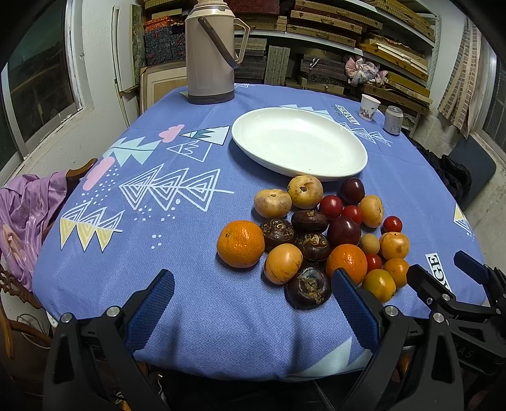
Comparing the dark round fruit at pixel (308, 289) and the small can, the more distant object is the small can.
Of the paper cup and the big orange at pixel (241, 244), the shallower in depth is the big orange.
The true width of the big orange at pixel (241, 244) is 0.05 meters.
